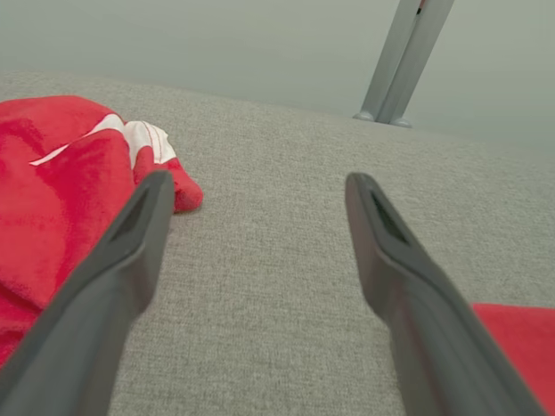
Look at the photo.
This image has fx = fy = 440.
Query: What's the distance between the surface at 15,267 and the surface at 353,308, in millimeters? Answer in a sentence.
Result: Between the surface at 15,267 and the surface at 353,308, the distance is 155 mm.
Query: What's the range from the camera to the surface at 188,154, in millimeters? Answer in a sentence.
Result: The surface at 188,154 sits 297 mm from the camera.
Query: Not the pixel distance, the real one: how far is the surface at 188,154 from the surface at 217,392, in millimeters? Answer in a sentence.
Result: Measured in 3D, the distance from the surface at 188,154 to the surface at 217,392 is 165 mm.
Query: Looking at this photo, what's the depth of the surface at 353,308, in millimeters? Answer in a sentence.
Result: The surface at 353,308 has a depth from the camera of 227 mm.
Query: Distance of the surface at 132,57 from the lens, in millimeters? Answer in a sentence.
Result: The depth of the surface at 132,57 is 650 mm.
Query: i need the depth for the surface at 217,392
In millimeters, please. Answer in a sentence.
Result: The z-distance from the camera to the surface at 217,392 is 181 mm.
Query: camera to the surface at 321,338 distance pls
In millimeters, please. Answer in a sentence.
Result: The range from the camera to the surface at 321,338 is 210 mm.
